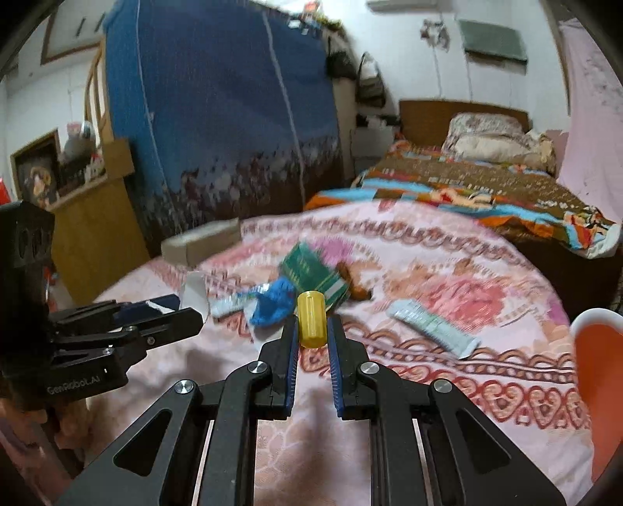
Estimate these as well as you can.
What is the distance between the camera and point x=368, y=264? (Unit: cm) 24.7 centimeters
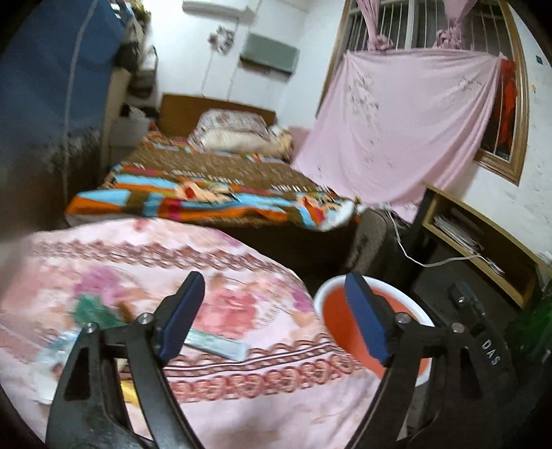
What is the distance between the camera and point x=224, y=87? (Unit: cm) 214.9 centimeters
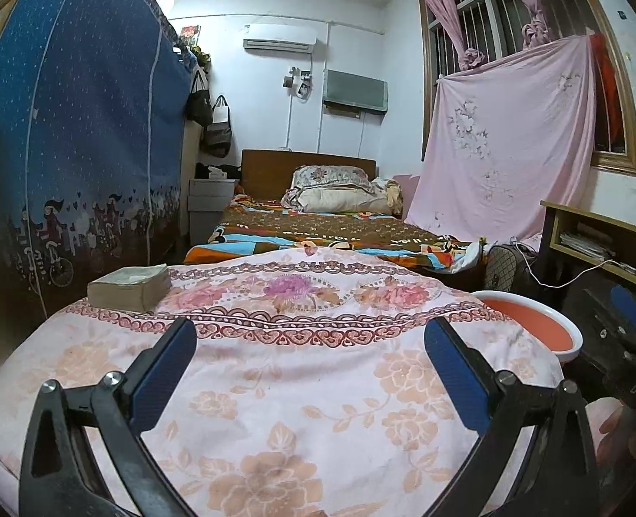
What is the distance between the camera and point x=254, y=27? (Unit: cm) 196.7 centimeters
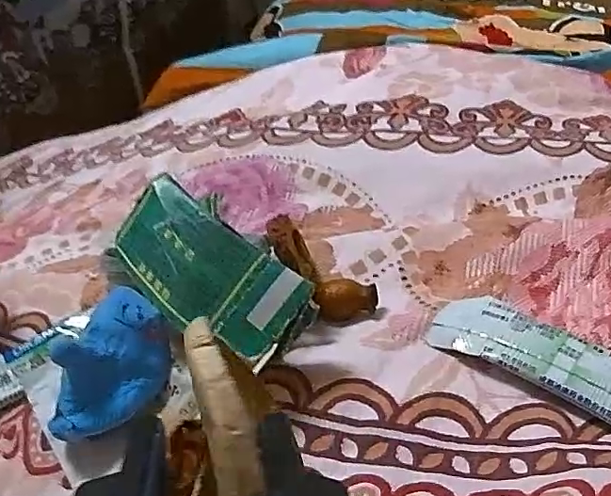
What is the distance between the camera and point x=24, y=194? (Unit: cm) 34.0 centimeters
